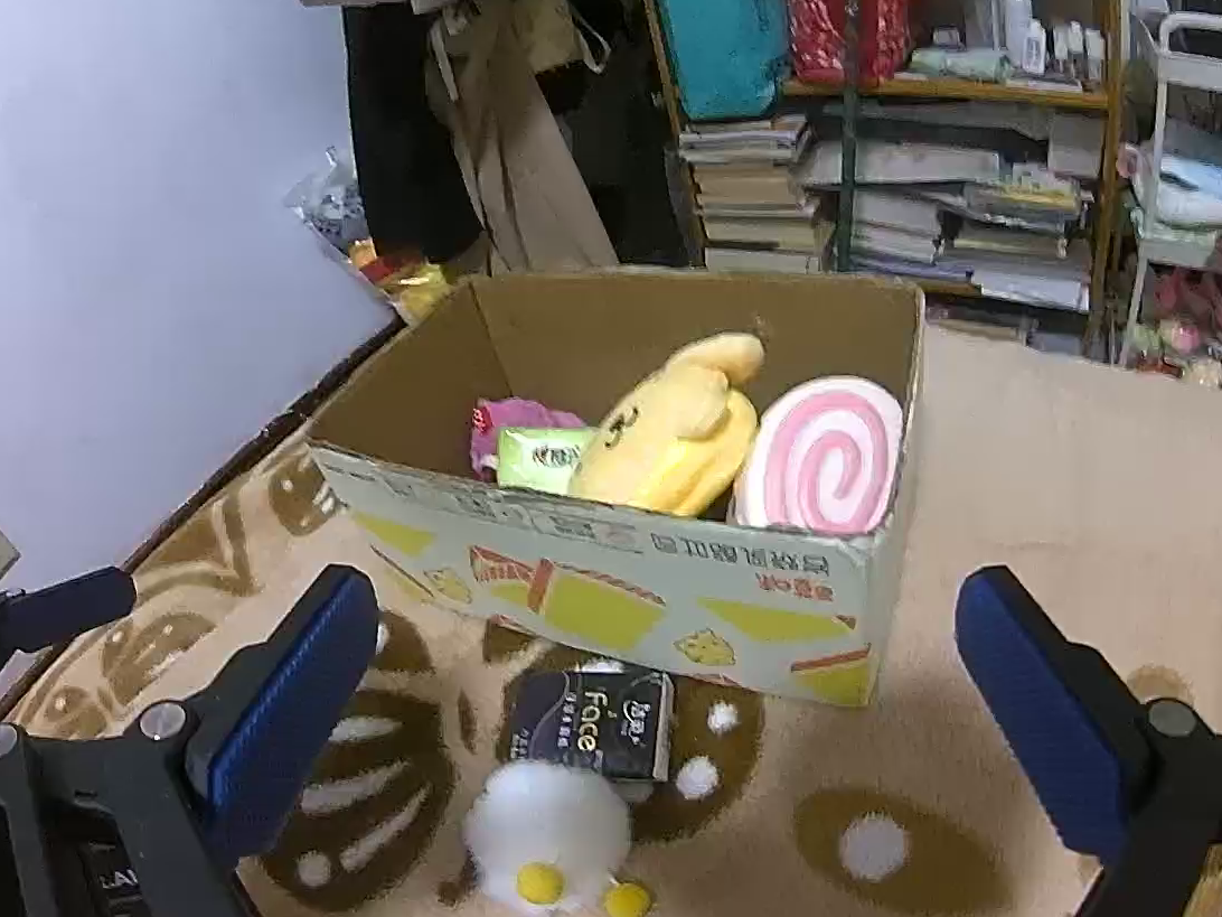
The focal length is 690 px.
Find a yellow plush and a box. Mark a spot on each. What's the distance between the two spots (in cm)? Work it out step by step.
Yellow plush: pixel (673, 440), depth ≈ 24.1 cm
Box: pixel (779, 611), depth ≈ 21.7 cm
Gap across the image ≈ 6.6 cm
Depth gap = 24.1 - 21.7 = 2.4 cm
Distance = √(gap across the image² + depth gap²) = √(6.6² + 2.4²) = 7.0 cm
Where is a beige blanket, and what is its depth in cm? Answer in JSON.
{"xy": [859, 880], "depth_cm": 19.5}
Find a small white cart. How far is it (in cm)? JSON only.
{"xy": [1195, 71], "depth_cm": 53.4}
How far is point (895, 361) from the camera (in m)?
0.31
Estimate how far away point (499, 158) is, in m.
1.10
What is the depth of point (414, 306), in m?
1.20
